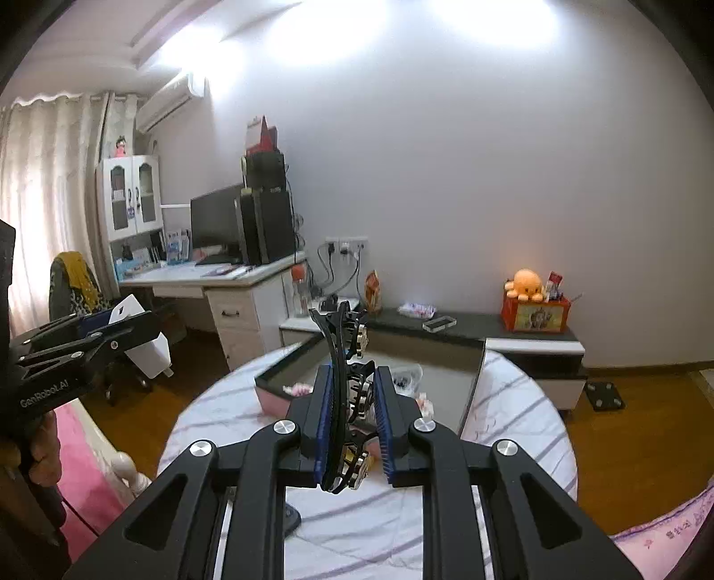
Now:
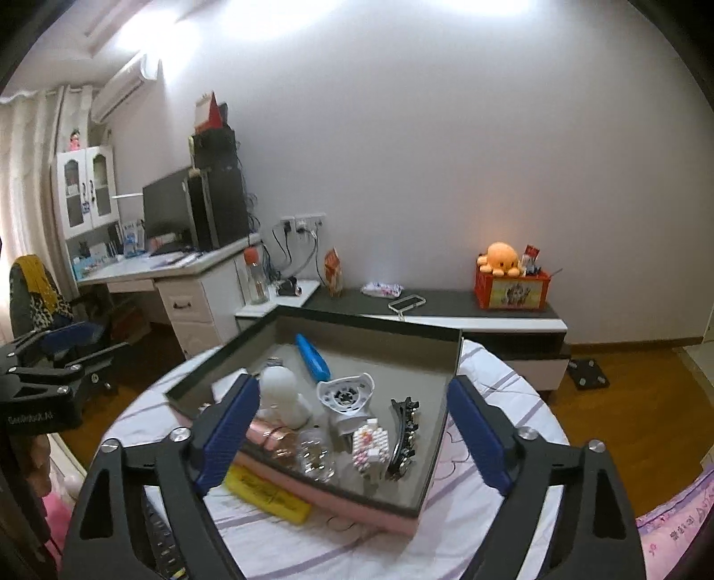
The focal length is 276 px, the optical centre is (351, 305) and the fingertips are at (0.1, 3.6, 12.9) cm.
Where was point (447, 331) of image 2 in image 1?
[474, 343]
